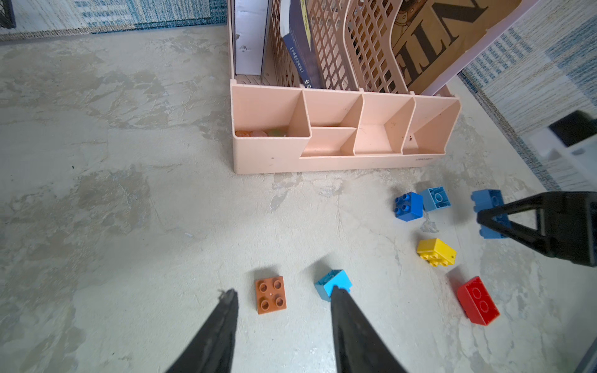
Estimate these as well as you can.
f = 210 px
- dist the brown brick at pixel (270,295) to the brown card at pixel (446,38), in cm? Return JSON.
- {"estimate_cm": 36.3}
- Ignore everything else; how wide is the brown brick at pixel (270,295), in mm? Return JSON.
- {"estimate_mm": 31}
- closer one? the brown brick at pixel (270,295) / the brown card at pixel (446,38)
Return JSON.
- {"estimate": "brown brick"}
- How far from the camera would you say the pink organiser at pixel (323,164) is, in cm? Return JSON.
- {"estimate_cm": 28.7}
